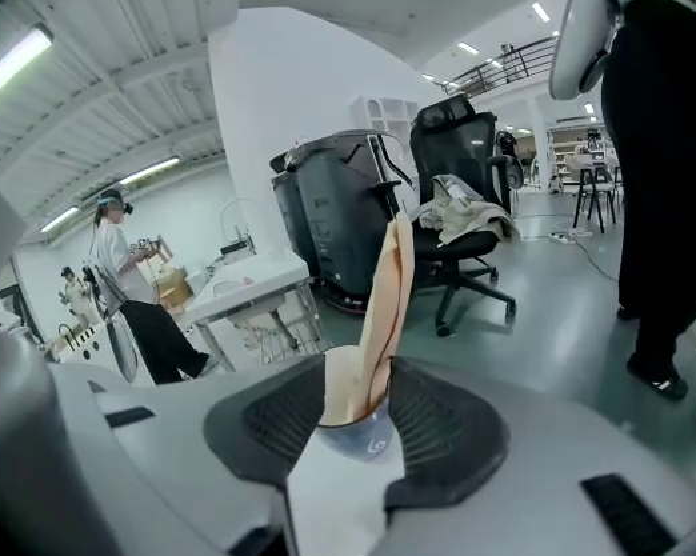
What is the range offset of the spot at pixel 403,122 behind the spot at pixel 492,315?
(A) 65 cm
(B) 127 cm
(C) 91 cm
B
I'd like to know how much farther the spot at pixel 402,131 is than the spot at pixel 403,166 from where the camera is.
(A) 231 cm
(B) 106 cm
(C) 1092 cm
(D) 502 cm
B
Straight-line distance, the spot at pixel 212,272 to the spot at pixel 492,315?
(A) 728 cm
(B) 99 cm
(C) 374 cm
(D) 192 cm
D
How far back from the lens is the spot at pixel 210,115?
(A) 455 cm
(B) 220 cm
B
